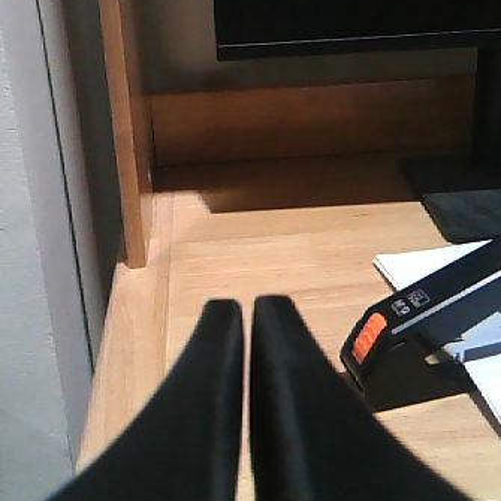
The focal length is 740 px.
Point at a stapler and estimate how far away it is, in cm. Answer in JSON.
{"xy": [480, 307], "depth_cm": 44.0}
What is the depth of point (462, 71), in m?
0.799
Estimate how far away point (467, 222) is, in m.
0.639
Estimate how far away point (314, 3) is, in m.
0.588
